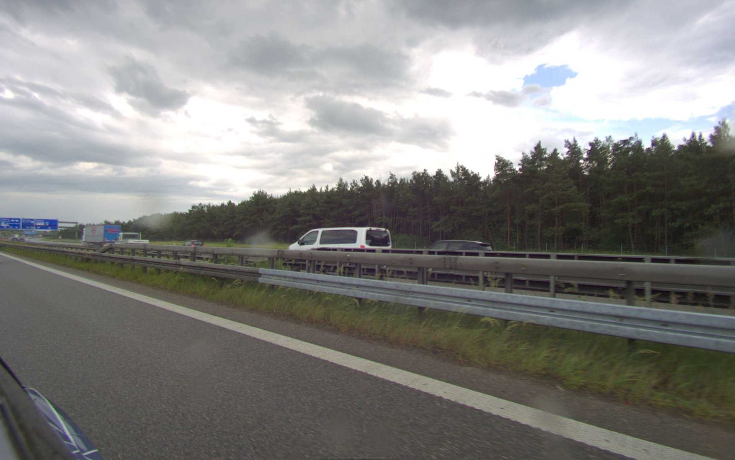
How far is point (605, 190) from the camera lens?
46496 mm

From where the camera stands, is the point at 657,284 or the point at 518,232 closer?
the point at 657,284

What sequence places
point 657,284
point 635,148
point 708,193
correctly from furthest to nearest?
point 635,148
point 708,193
point 657,284

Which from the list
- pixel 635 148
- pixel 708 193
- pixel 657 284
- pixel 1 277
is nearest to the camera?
pixel 657 284

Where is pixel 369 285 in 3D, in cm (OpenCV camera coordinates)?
(21, 145, 1004)

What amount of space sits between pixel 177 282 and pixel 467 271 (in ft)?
27.1

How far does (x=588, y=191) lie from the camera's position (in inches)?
1808

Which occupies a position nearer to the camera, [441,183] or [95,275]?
[95,275]

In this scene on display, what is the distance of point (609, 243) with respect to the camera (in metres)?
46.0

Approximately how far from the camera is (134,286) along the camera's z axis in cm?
1150

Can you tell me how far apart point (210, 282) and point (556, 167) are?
45.2m

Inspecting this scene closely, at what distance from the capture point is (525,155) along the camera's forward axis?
51499 millimetres

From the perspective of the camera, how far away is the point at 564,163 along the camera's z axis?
43719 millimetres

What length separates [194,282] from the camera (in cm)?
1021

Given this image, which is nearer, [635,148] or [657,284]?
[657,284]

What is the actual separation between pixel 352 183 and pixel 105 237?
43.3 metres

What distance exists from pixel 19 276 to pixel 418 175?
52.9 meters

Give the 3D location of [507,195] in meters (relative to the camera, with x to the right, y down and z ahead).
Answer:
(19.46, -4.34, 50.87)

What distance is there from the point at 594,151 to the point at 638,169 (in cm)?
849

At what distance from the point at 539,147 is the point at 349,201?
35.7 meters

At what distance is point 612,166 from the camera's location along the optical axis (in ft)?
170

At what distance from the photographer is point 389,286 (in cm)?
979

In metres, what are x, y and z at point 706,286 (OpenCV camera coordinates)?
(3.14, 0.51, 3.48)
